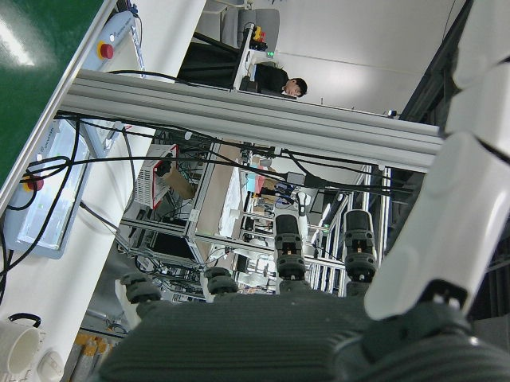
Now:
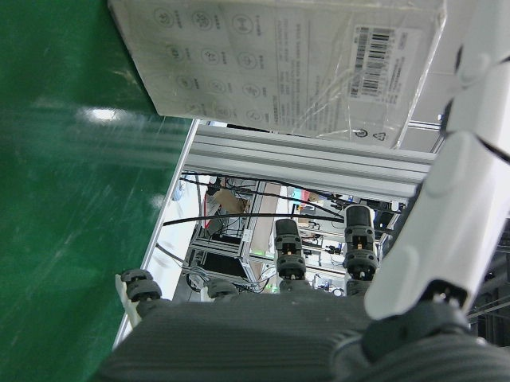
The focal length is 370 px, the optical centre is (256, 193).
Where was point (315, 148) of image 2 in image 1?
[212, 98]
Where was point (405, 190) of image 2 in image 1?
[286, 137]
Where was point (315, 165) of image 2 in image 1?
[209, 112]
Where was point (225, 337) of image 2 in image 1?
on the gripper
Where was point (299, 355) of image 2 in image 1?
on the gripper
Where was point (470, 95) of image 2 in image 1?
on the gripper
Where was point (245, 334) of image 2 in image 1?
on the gripper
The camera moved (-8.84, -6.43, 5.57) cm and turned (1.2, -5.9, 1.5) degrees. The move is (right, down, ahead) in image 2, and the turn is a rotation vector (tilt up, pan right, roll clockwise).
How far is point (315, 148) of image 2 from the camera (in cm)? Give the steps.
Match in image 1: (212, 98)
Lens distortion: small
Without the rotation = (212, 98) rotated by (-1.2, 5.9, -1.5) degrees = (248, 108)
Disparity in x = 248 - 315 = -67 px
Pixels from centre = 248 - 256 = -8 px
Depth = (focal length * move right - pixels from centre * move ahead) / disparity = (370 * (-8.84) - (-8) * 5.57) / (-67) = (-3270.8 - (-44.56)) / (-67) = -3226.24 / (-67) = 48.2 cm
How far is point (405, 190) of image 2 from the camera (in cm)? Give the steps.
Match in image 1: (286, 137)
Lens distortion: small
Without the rotation = (286, 137) rotated by (-1.2, 5.9, -1.5) degrees = (323, 143)
Disparity in x = 323 - 405 = -82 px
Pixels from centre = 323 - 256 = 67 px
Depth = (focal length * move right - pixels from centre * move ahead) / disparity = (370 * (-8.84) - 67 * 5.57) / (-82) = (-3270.8 - 373.19) / (-82) = -3643.99 / (-82) = 44.4 cm
